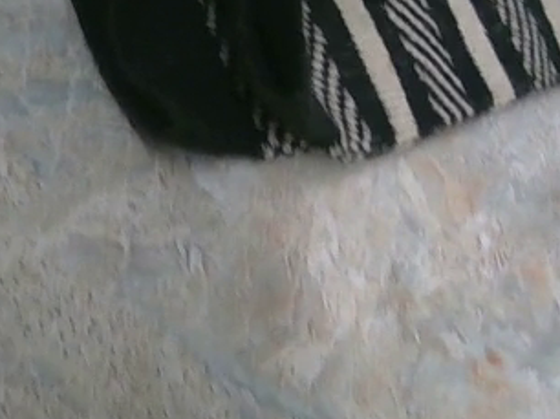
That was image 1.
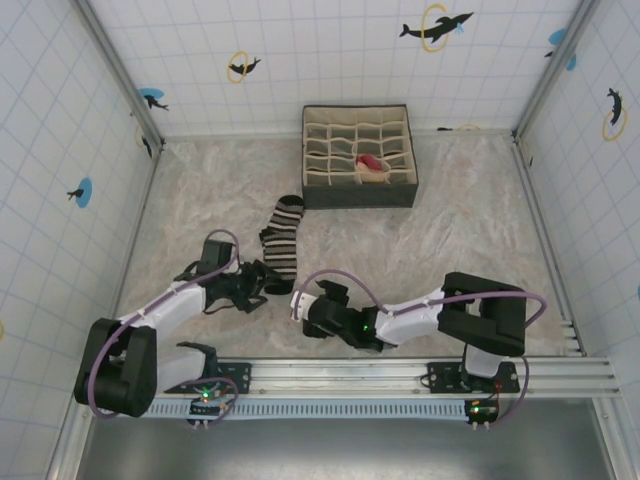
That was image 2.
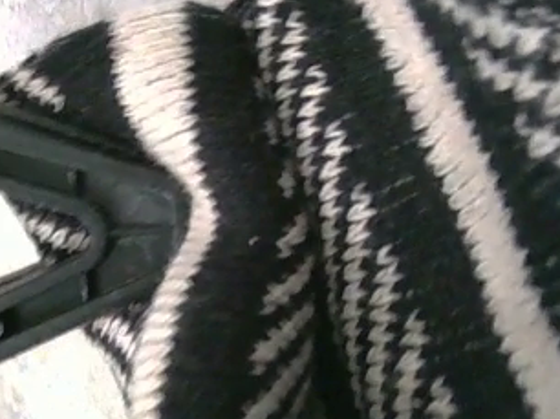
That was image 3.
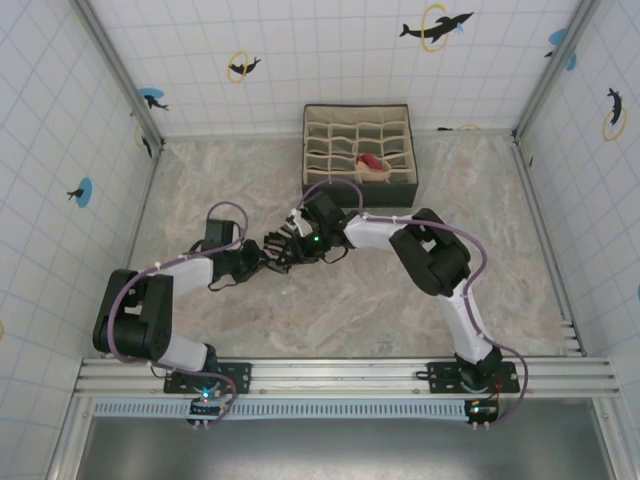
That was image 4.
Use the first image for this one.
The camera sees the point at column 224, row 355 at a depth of 13.3 cm.
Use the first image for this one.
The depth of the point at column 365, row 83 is 16.7 cm.
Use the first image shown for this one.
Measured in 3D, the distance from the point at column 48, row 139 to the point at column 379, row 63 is 8.2 cm.
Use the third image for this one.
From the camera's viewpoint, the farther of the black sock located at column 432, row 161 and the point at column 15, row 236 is the point at column 15, row 236.
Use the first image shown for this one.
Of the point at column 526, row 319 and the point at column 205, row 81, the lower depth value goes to the point at column 205, row 81.
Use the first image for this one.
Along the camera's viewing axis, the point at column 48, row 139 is 12.8 cm out.
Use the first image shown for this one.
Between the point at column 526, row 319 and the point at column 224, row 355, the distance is 8.8 cm.
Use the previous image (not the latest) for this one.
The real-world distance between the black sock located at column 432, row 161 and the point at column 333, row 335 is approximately 2.6 cm.
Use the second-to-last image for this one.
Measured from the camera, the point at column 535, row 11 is 7.5 cm away.
